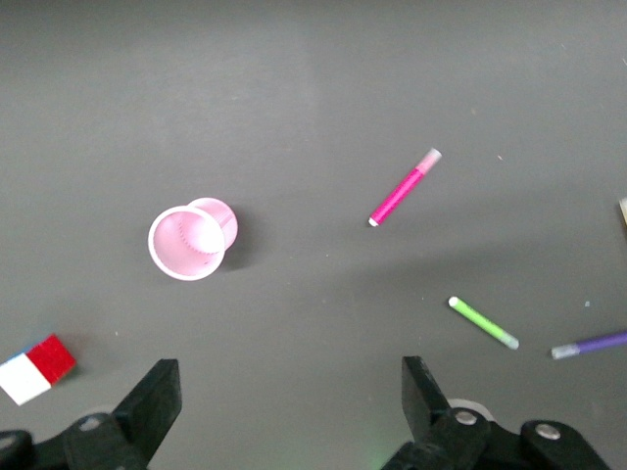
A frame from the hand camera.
To find the pink cup located at (192, 241) in the image after spotting the pink marker located at (403, 189), should I look right or left?
left
If the arm slides the pink cup located at (192, 241) to the left in the image, does that move it away from or toward the pink marker located at (403, 189)?
away from
